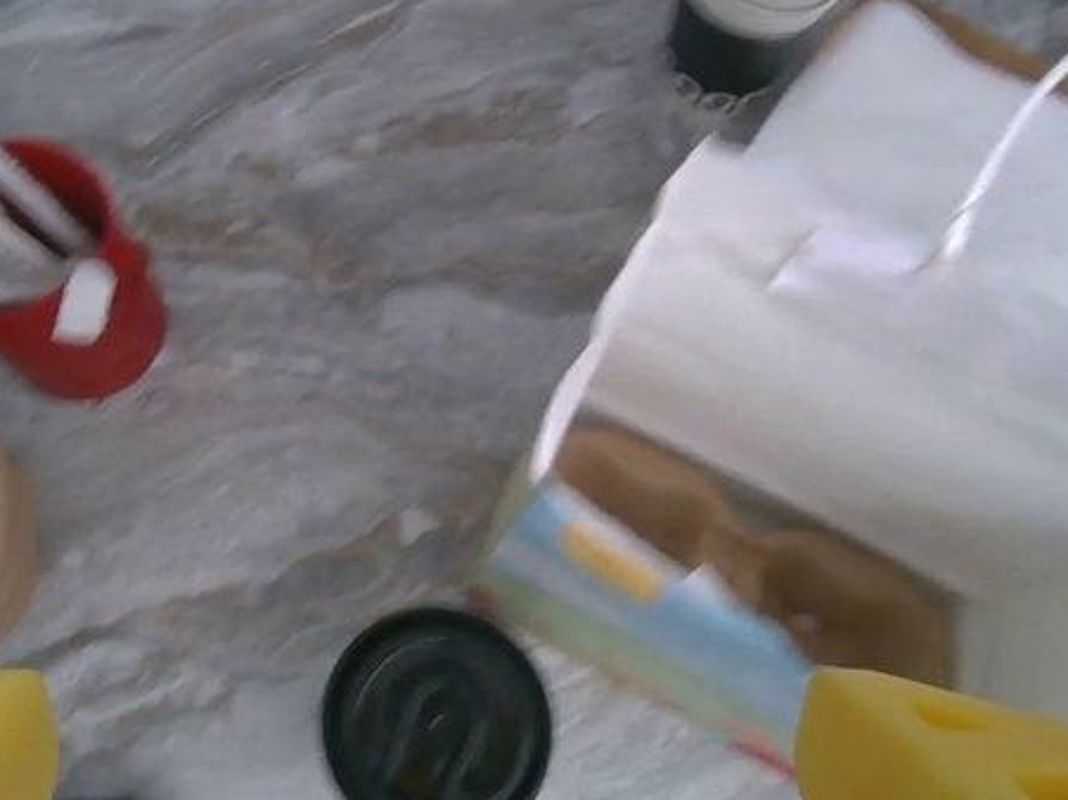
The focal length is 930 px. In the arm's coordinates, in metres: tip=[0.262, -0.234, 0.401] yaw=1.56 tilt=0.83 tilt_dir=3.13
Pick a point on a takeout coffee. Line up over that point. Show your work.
Takeout coffee: at (436, 727)
Spot straight below the gripper: (424, 744)
Offset right in the picture ≈ 0.005 m
Offset up in the picture ≈ 0.005 m
Picture right, in the arm's axes = (cos(yaw), sin(yaw)) = (cos(1.56), sin(1.56)) = (0.011, 1.000)
Picture up, in the arm's axes = (-sin(yaw), cos(yaw)) = (-1.000, 0.011)
Move = offset right × picture right + offset up × picture up = 0.005 × (0.011, 1.000) + 0.005 × (-1.000, 0.011) = (-0.005, 0.005) m
Goal = tip + move = (0.262, -0.234) + (-0.005, 0.005) = (0.257, -0.229) m
Distance to move = √((-0.005)² + 0.005²) = 0.007 m
Lined up to begin with (within 0.02 m)? 0.007 < 0.02, so yes
